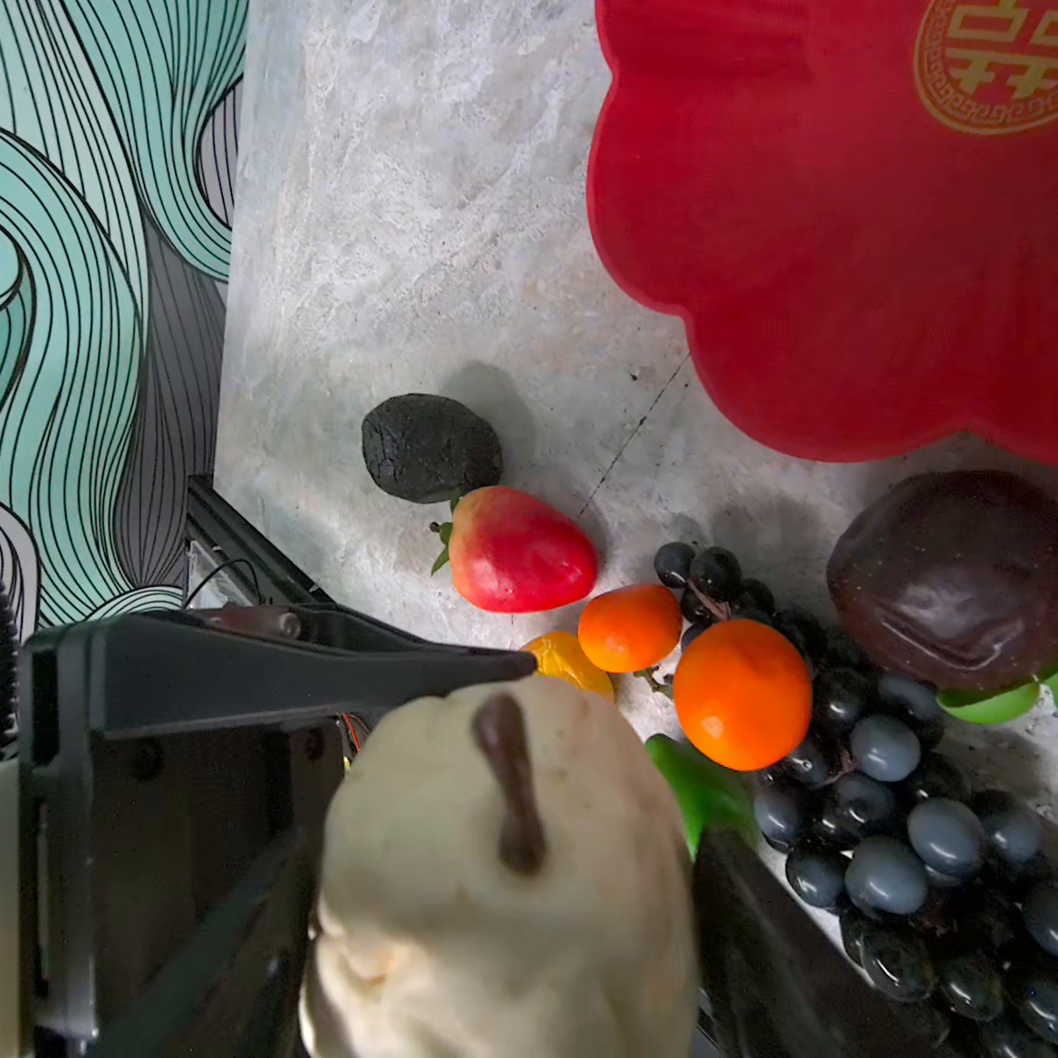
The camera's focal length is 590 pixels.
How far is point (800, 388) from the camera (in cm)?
19.4
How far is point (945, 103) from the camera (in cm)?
18.7
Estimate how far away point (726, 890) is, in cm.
7.7
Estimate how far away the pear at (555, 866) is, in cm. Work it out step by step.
Real size ≈ 5.1 cm
Edge pixels: (320, 866), (691, 866)
Apparent size = 691 - 320 = 371 px
Depth = focal length * real size / apparent size = 590 * 5.1 / 371 = 8.1 cm
